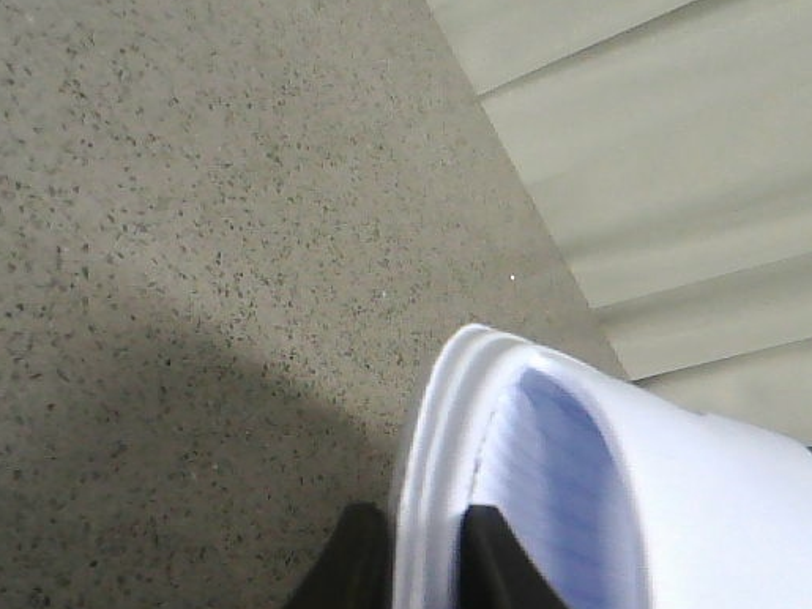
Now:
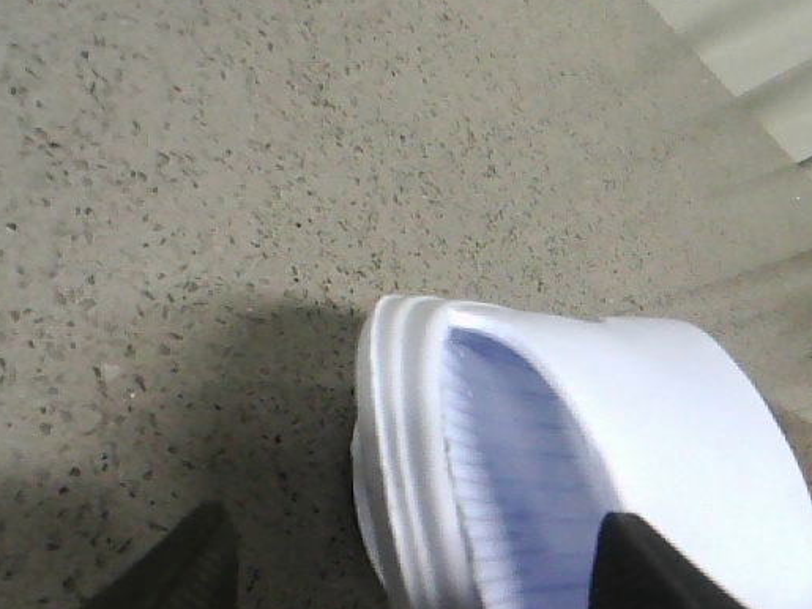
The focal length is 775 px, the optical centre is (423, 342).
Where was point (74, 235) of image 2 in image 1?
[75, 155]
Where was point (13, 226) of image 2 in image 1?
[37, 129]
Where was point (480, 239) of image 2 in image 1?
[362, 304]
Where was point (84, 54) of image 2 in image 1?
[121, 49]
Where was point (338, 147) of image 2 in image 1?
[276, 191]
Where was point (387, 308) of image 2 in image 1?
moved
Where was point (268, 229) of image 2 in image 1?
[209, 218]
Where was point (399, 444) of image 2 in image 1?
moved
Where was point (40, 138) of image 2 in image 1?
[74, 85]
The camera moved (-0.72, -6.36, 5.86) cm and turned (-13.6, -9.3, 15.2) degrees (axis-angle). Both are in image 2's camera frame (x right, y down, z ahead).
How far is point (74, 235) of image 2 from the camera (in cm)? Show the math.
Match in image 1: (75, 155)
Lens distortion: small
Corrected for the turn = (75, 155) rotated by (13.6, 9.3, -15.2) degrees = (136, 52)
Shift in y = 52 - 235 = -183 px
Pixels from centre = 52 - 342 = -290 px
Depth = (focal length * move down - pixels from centre * move ahead) / shift = (775 * (-6.36) - (-290) * 5.86) / (-183) = (-4929 - (-1699.4)) / (-183) = -3229.6 / (-183) = 17.6 cm
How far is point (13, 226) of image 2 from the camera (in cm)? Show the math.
Match in image 1: (37, 129)
Lens distortion: small
Corrected for the turn = (37, 129) rotated by (13.6, 9.3, -15.2) degrees = (93, 38)
Shift in y = 38 - 226 = -188 px
Pixels from centre = 38 - 342 = -304 px
Depth = (focal length * move down - pixels from centre * move ahead) / shift = (775 * (-6.36) - (-304) * 5.86) / (-188) = (-4929 - (-1781.44)) / (-188) = -3147.56 / (-188) = 16.7 cm
